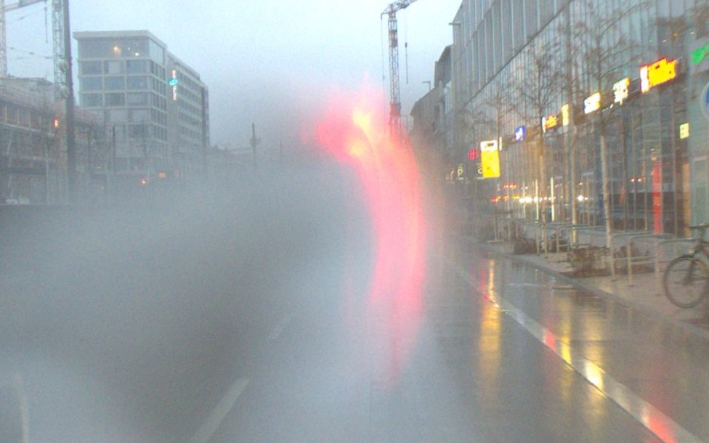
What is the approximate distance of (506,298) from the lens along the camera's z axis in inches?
1664

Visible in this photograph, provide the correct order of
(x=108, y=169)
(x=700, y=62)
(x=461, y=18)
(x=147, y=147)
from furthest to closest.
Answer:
(x=147, y=147), (x=108, y=169), (x=461, y=18), (x=700, y=62)

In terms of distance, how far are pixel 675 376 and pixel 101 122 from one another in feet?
143

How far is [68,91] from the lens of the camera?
48.9 m

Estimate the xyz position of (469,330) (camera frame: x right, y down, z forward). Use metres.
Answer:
(4.16, 3.77, 42.36)

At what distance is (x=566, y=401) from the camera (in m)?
41.6

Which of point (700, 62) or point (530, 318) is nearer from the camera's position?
point (700, 62)

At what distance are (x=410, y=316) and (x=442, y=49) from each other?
9307 millimetres

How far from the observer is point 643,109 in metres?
13.9

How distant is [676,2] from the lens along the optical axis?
1365 cm

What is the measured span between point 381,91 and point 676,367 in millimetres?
29379

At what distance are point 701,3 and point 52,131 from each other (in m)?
33.5

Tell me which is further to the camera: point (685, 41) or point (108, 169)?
point (108, 169)

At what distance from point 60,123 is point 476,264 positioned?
53.9ft

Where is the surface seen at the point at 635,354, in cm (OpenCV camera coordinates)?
(335, 150, 1381)

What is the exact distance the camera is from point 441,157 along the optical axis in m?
42.4

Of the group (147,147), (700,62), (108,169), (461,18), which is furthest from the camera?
(147,147)

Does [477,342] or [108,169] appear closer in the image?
[477,342]

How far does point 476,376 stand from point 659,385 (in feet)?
94.0

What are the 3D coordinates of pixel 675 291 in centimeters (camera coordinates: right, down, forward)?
(381, 79, 1373)

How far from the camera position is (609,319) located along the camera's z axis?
13876mm

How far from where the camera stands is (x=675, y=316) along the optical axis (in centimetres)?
1380

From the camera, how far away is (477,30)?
138ft
